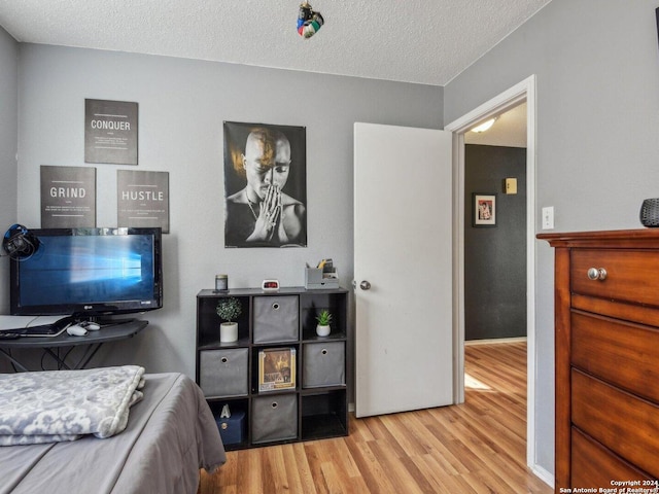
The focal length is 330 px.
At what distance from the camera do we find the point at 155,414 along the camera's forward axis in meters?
1.18

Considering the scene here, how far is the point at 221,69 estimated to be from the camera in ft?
7.84

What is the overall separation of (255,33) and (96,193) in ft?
4.83

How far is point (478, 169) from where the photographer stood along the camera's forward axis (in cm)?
425

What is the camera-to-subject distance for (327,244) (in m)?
2.55

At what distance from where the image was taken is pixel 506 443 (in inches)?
83.4

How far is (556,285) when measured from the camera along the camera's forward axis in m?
1.07

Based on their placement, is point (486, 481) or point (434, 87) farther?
point (434, 87)

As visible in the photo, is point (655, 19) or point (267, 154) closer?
point (655, 19)

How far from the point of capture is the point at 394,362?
249 cm

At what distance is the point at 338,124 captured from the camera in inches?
101

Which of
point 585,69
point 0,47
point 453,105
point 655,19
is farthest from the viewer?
point 453,105

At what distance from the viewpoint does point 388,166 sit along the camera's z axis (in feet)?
8.07

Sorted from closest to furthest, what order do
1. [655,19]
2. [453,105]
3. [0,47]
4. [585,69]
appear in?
[655,19] → [585,69] → [0,47] → [453,105]

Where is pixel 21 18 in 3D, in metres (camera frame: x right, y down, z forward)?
(-1.77, -1.32, 1.92)

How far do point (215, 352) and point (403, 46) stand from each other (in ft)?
7.61

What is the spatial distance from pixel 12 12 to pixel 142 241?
1433mm

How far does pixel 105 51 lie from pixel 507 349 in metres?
4.81

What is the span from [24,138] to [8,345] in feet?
4.28

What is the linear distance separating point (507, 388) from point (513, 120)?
105 inches

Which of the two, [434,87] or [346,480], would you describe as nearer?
[346,480]

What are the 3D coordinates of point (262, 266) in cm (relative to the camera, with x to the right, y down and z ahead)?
(-49, 14, 244)

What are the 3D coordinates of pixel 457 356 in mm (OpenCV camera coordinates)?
(1033, 884, 2693)
